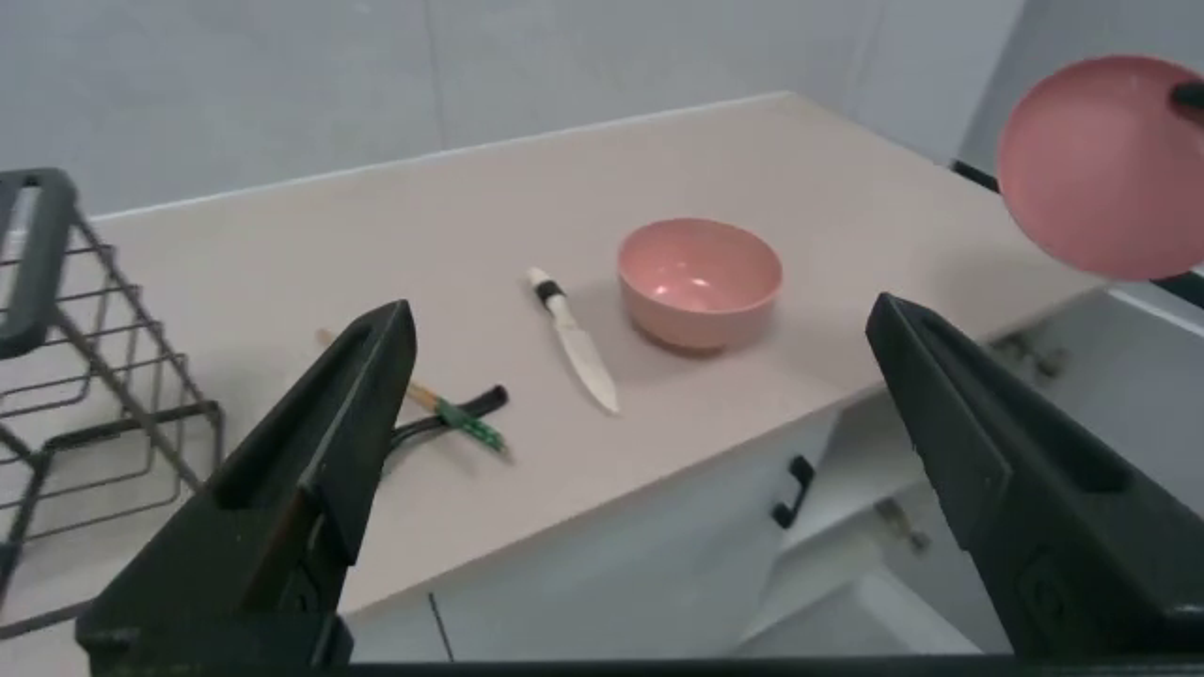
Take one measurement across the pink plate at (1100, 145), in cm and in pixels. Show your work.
Actual size ≈ 16.0 cm
Edges: (1100, 59), (1100, 273)
Size in pixels = 273 − 59 = 214 px
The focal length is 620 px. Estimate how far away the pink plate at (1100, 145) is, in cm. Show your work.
Distance = focal length × actual size / size in pixels = 620 × 16.0 / 214 = 46.4 cm
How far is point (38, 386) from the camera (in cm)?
49.0
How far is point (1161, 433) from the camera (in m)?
0.688
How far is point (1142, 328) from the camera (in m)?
0.669
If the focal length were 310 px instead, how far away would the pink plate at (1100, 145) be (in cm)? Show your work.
Distance = focal length × actual size / size in pixels = 310 × 16.0 / 214 = 23.2 cm
